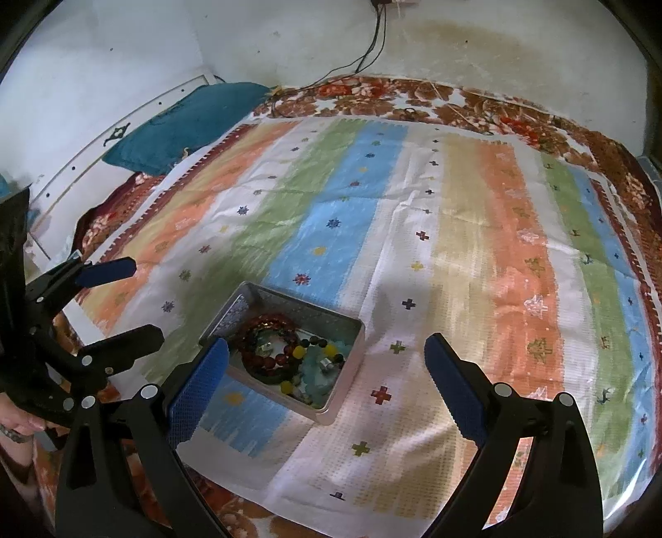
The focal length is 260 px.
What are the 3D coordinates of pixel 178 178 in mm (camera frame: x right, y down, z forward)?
(-454, -275, 628)

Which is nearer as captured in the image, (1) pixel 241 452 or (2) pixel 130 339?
(2) pixel 130 339

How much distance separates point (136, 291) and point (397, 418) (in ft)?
1.491

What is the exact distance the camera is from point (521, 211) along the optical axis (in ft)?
1.219

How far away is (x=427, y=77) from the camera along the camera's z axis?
2.287ft

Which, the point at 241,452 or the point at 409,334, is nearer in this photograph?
the point at 241,452

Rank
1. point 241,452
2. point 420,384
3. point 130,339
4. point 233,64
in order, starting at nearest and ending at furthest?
point 130,339, point 241,452, point 420,384, point 233,64

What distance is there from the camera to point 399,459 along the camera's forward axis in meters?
0.182

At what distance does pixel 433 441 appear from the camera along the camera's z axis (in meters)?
0.191

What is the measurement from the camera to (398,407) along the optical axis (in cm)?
22.0

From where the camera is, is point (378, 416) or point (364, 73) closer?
point (378, 416)

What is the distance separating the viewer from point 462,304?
0.929 ft

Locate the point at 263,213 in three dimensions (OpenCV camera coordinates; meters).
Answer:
(-0.123, -0.105, 0.448)

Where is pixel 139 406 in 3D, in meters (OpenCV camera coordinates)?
(-0.062, 0.044, 0.056)

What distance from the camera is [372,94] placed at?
77.5 cm

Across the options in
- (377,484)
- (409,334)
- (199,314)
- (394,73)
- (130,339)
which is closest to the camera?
(130,339)

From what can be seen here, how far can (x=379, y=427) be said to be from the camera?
208mm

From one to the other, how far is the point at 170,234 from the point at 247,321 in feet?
1.035

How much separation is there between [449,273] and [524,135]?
0.644m

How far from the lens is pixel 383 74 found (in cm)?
75.7

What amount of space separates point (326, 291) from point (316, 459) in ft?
0.663

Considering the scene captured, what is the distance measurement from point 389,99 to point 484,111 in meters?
0.338

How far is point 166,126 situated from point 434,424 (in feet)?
3.485
